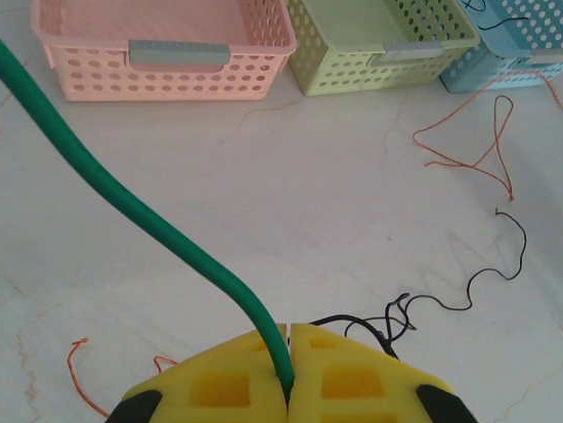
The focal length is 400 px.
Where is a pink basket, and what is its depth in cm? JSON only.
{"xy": [146, 24], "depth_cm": 42.3}
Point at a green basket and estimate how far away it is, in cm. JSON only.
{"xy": [379, 22], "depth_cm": 54.4}
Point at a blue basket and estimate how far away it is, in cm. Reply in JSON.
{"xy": [552, 39], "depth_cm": 57.7}
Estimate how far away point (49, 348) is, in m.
0.275
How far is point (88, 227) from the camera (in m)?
0.318
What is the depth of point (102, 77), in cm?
33.3
